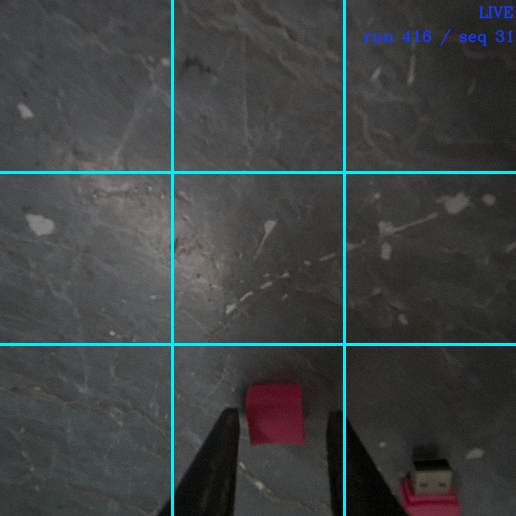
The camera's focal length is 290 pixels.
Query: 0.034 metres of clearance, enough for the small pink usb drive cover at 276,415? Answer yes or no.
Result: yes
